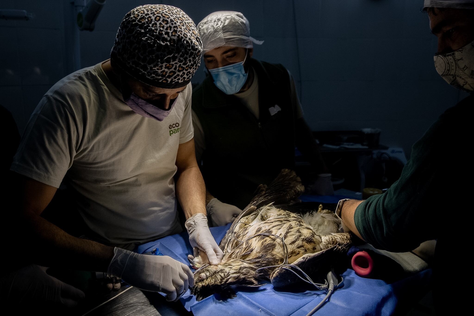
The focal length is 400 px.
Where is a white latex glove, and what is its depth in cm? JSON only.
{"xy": [151, 272], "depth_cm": 96.6}
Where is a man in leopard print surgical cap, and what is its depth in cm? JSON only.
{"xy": [115, 163], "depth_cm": 110.1}
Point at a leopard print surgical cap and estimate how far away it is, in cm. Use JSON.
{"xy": [158, 46], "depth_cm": 95.8}
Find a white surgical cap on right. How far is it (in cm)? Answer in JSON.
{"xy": [225, 31], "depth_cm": 150.0}
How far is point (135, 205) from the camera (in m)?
1.188
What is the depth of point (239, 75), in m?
1.547
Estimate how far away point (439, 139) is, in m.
0.815
